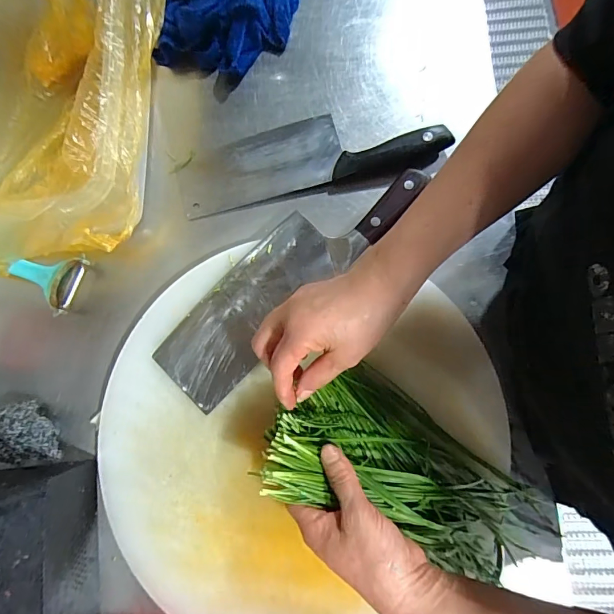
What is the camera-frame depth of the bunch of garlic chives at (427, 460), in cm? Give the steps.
Edge pixels: (275, 416), (557, 532)
Physical size across the line of sight ≈ 25.6 cm
Size in pixels = √((557 - 275)² + (532 - 416)²) = 305 px
Focal length ≈ 410 px
Distance = focal length × physical size / size in pixels = 410 × 25.6 / 305 = 34.4 cm
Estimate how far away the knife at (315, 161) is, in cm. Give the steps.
Edge pixels: (181, 185), (452, 132)
Physical size across the line of sight ≈ 29.9 cm
Size in pixels = √((452 - 181)² + (185 - 132)²) = 276 px
Distance = focal length × physical size / size in pixels = 410 × 29.9 / 276 = 44.4 cm
